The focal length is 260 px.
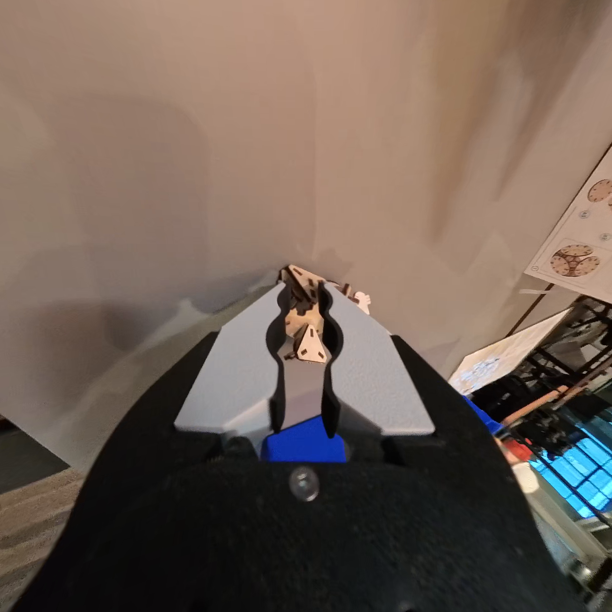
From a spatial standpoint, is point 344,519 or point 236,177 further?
point 236,177

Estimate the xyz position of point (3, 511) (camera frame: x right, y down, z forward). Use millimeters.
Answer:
(-1436, 976, 1218)

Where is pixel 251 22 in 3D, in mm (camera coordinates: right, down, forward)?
(-19, -98, 89)

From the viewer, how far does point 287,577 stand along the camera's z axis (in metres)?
0.039

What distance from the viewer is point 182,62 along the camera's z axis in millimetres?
88

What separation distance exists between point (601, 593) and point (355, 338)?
269.38 inches

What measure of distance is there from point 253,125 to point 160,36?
3.7 cm

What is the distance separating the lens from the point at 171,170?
0.344 ft

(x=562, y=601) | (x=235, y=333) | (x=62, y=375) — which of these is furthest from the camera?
(x=62, y=375)

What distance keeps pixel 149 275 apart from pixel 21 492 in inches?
73.96

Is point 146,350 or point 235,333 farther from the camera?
point 146,350

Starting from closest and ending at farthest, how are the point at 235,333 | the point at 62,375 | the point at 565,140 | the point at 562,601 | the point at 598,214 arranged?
1. the point at 562,601
2. the point at 235,333
3. the point at 62,375
4. the point at 565,140
5. the point at 598,214

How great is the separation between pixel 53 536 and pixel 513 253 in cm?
252.0

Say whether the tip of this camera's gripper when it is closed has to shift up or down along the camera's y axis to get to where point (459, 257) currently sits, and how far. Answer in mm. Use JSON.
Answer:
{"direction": "up", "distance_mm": 30}

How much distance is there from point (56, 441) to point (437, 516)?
227mm

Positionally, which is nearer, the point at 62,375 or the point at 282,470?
the point at 282,470

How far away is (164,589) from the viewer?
38 mm

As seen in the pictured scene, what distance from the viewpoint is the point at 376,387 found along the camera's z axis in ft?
0.243

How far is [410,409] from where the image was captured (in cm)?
6.8

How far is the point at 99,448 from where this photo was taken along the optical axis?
188 millimetres

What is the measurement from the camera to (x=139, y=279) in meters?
0.126

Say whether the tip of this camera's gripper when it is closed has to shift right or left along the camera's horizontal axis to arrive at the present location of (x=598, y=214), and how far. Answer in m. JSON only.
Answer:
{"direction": "right", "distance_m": 0.280}

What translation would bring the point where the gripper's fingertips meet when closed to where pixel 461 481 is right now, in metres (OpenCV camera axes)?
(0.033, 0.051, -0.099)

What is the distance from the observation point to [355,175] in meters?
0.141

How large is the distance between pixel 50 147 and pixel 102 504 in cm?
11.0

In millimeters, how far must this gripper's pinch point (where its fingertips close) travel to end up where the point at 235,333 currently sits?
69

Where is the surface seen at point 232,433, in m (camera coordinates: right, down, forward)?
(-0.018, 0.032, 0.064)
